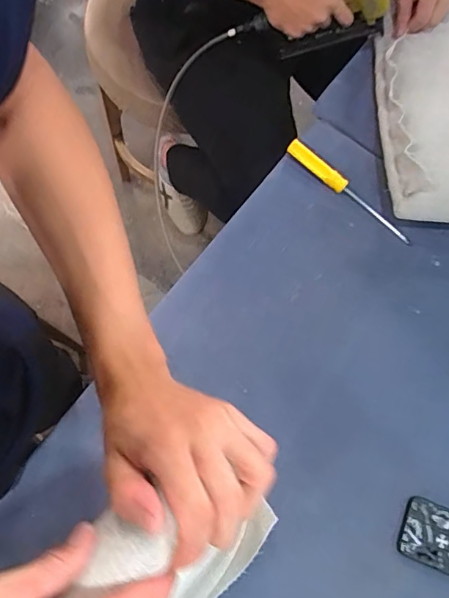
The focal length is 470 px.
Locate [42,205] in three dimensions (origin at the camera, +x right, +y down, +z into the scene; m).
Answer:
(-0.140, -0.071, 0.363)

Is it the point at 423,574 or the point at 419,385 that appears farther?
the point at 419,385

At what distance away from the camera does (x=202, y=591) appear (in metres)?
0.584

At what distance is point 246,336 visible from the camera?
715 millimetres

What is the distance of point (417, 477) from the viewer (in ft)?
2.180

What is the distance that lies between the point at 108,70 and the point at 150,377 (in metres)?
0.937

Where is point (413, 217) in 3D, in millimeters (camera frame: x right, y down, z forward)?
(288, -123, 731)

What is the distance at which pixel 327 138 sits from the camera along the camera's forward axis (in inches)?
33.05

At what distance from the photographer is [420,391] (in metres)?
0.699

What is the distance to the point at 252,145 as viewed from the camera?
102.1 centimetres

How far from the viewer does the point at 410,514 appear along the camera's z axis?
63.9cm

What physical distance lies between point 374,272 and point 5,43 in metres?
0.586

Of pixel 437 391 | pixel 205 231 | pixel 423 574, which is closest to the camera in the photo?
pixel 423 574

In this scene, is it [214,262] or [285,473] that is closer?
[285,473]

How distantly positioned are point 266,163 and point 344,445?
0.625 m

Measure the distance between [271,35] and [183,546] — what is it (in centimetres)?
82.7

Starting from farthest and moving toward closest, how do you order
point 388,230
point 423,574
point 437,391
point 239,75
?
point 239,75
point 388,230
point 437,391
point 423,574

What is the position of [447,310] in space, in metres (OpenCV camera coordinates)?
(0.342, 0.019, 0.728)

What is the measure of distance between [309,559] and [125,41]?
3.419ft

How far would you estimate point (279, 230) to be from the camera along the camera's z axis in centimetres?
74.0

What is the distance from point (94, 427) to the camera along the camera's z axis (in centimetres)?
65.0

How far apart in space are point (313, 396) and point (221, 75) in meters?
0.640

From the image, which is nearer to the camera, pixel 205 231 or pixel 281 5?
pixel 281 5
